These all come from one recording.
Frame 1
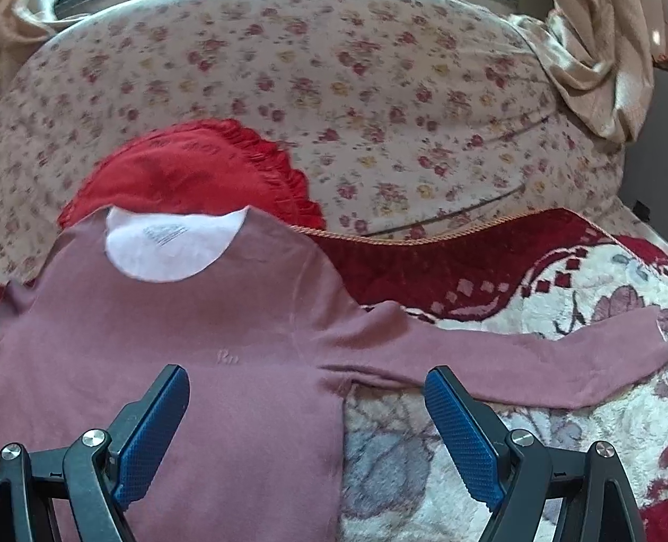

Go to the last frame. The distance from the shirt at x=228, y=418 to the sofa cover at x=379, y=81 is 51.9 cm.
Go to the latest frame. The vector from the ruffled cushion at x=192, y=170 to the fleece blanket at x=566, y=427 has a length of 51.1 cm.
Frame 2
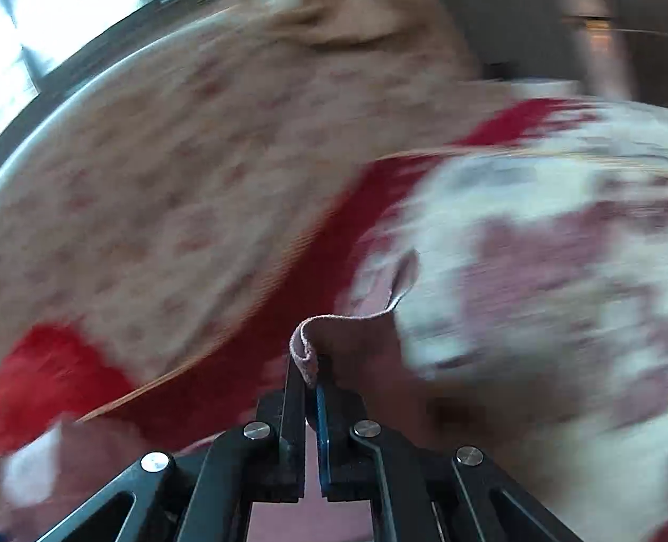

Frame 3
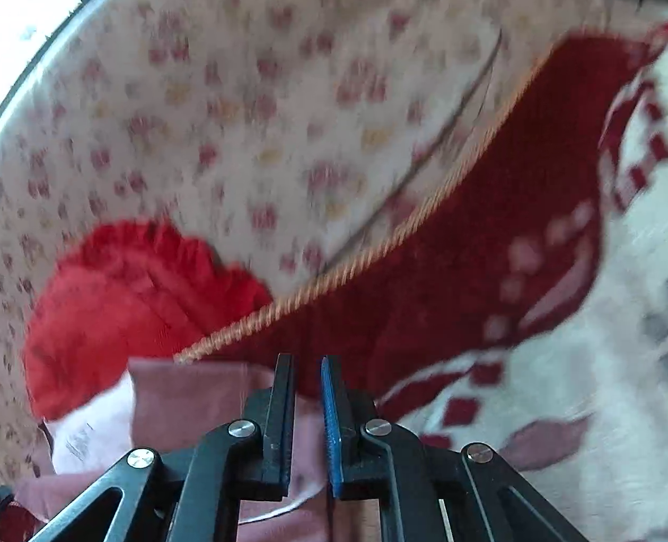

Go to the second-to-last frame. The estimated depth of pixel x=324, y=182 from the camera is 40.7 cm.
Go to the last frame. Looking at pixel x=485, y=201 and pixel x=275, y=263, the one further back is pixel x=275, y=263.
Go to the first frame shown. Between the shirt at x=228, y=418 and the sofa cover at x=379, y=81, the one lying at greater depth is the sofa cover.
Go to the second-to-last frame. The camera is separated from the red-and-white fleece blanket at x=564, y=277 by 14.6 cm.
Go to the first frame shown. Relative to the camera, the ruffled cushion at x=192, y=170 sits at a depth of 37.2 cm.
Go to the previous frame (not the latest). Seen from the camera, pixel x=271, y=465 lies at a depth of 6.9 cm.
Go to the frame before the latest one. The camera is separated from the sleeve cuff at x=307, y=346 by 11.0 cm.
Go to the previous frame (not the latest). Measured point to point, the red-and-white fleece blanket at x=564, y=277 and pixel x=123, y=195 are 51.2 cm apart.
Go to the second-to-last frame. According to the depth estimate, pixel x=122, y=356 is 37.1 cm from the camera.
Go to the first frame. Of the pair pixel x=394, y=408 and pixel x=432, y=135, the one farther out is pixel x=432, y=135.
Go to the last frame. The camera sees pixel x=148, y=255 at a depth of 26.9 cm.
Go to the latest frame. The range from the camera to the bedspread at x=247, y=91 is 29.8 cm.
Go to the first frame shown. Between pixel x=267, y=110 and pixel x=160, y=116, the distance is 18.6 cm.
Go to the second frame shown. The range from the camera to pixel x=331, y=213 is 39.3 cm.
